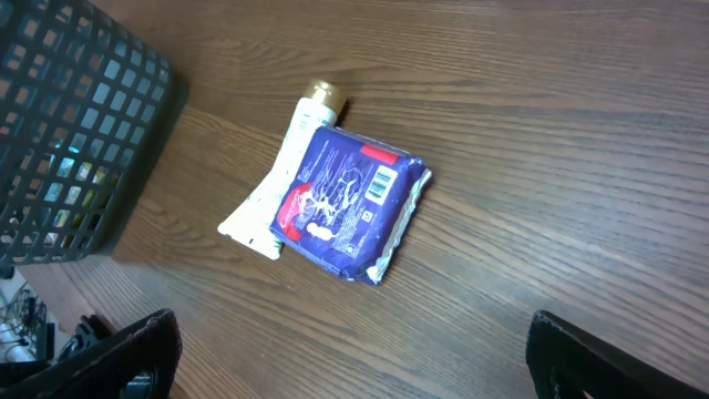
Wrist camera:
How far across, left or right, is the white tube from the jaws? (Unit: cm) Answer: Left: 8.7 cm
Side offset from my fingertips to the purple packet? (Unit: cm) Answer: Left: 0.7 cm
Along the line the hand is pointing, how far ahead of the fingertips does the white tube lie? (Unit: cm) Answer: 31.6 cm
